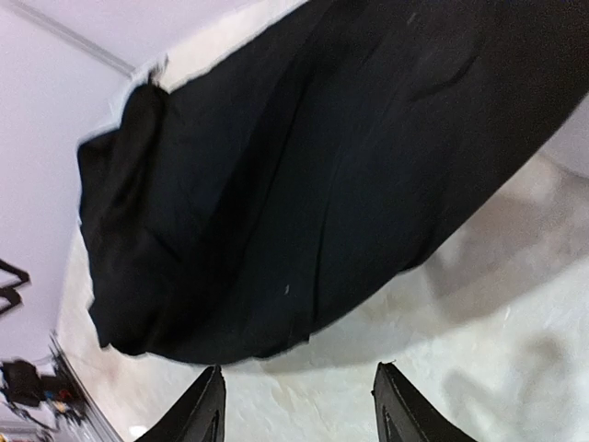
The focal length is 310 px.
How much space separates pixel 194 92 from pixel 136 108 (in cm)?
11.2

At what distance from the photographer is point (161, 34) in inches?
22.55

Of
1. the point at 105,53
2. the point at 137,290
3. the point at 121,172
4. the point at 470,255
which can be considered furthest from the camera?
the point at 105,53

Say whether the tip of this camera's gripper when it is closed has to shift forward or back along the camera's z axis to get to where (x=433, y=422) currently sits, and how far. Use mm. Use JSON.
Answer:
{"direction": "back", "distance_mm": 36}

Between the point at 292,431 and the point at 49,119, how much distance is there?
2.642 feet

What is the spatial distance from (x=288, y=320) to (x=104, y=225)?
0.363m

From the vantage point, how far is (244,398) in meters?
0.238

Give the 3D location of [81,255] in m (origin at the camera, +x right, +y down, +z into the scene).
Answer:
(-0.453, 0.075, 0.554)

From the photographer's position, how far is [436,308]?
178 millimetres

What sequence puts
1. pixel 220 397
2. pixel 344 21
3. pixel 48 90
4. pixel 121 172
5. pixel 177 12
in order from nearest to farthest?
pixel 220 397, pixel 344 21, pixel 121 172, pixel 177 12, pixel 48 90

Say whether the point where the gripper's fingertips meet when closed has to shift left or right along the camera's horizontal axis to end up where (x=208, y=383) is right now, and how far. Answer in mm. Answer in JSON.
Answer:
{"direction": "left", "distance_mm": 26}

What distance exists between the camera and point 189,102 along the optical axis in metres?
0.421

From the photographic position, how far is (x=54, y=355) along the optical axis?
55.4 cm

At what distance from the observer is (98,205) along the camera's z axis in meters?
0.428

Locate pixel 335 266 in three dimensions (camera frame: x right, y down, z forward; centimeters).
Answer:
(1.3, 1.5, 10.2)

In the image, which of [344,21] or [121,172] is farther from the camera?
[121,172]

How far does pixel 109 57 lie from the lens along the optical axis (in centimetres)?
65.8

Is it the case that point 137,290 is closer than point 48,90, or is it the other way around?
point 137,290

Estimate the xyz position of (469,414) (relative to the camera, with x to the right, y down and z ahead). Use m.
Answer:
(0.105, 0.118, 0.144)

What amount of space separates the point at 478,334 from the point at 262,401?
0.173 metres

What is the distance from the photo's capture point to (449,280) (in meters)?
0.178

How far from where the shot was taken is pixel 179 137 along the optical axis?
16.01 inches

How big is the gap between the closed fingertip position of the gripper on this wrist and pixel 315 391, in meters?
0.135

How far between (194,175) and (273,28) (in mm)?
223

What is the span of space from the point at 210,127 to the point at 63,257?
0.575m

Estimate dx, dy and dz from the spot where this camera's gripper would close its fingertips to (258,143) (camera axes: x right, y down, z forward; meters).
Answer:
(-0.020, -0.090, 0.057)

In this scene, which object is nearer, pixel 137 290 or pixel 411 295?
pixel 411 295
